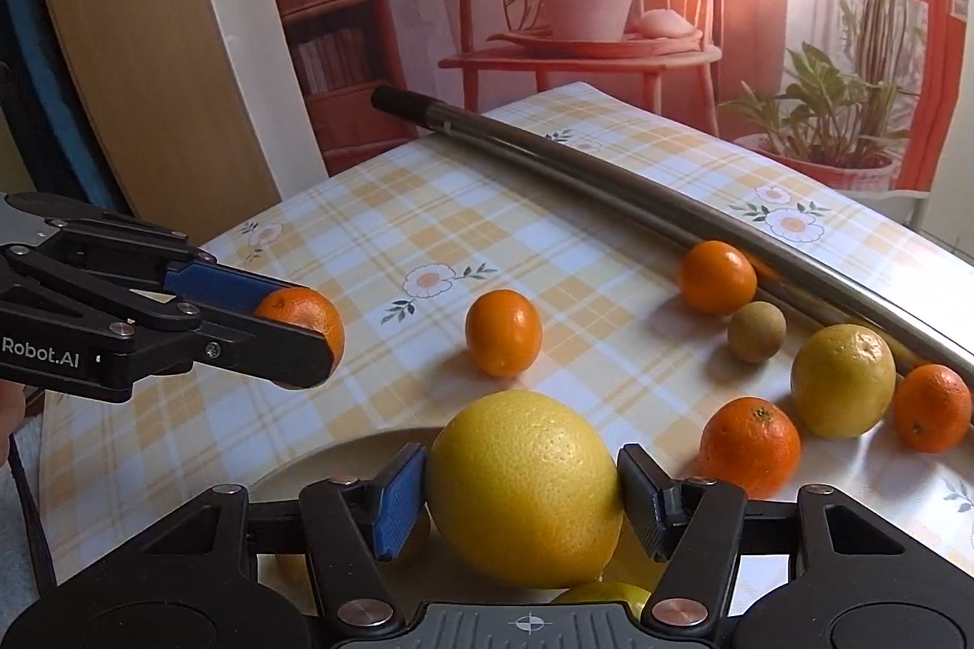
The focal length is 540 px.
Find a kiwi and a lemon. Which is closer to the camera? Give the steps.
Kiwi: at (756, 329), depth: about 22.3 cm
Lemon: at (522, 487), depth: about 12.1 cm
Comparison: 12.1 < 22.3
Closer: lemon
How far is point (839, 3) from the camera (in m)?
0.635
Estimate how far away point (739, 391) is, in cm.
22.3
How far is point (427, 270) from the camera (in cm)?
31.4
